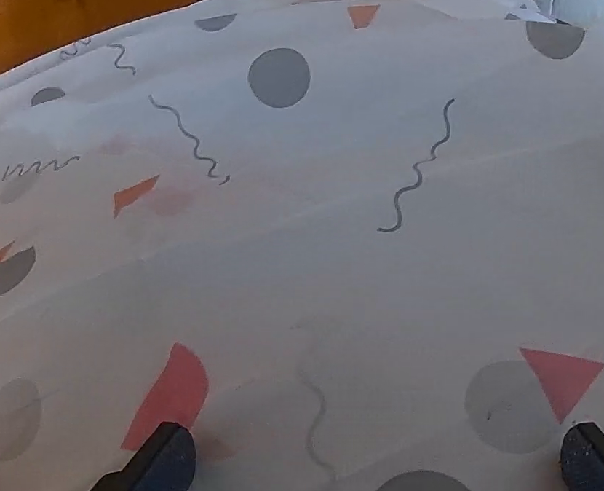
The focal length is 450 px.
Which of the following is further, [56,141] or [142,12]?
[142,12]

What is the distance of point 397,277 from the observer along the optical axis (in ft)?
0.481

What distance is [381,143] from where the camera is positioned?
0.199m

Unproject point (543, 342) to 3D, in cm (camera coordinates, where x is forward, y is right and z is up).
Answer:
(12.1, 7.4, -2.9)

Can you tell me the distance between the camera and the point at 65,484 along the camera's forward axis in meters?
0.107

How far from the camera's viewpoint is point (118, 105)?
237 millimetres

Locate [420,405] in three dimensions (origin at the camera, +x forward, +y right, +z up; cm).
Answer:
(11.4, 3.2, -4.4)

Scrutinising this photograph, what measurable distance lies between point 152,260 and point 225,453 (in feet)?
0.278

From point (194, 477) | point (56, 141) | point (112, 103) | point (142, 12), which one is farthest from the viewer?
point (142, 12)

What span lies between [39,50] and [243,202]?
13.71 inches

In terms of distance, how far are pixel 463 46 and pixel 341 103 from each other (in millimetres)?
64

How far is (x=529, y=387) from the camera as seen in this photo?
11.1cm

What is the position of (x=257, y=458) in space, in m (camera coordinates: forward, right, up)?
(0.109, -0.013, -0.055)

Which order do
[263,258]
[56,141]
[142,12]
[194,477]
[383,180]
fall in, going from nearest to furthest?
[194,477]
[263,258]
[383,180]
[56,141]
[142,12]

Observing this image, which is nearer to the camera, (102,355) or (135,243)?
(102,355)

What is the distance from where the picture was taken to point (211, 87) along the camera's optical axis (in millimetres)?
219

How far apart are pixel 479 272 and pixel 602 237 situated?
59mm

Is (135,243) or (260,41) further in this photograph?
(260,41)

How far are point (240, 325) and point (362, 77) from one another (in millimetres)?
129

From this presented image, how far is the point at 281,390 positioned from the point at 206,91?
0.162 metres

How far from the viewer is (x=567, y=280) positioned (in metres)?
0.137

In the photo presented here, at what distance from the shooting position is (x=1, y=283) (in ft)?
0.572

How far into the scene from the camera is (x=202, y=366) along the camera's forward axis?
0.433 feet
